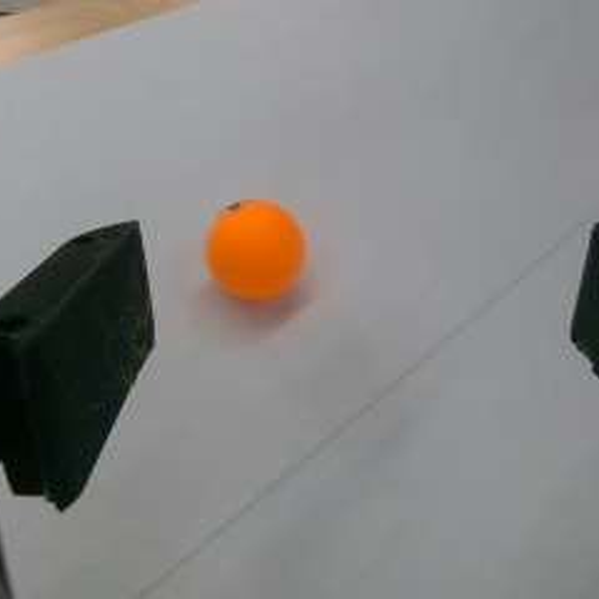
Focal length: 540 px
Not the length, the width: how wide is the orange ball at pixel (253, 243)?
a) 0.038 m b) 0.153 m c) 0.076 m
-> a
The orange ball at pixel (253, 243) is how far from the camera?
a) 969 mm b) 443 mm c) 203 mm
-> c
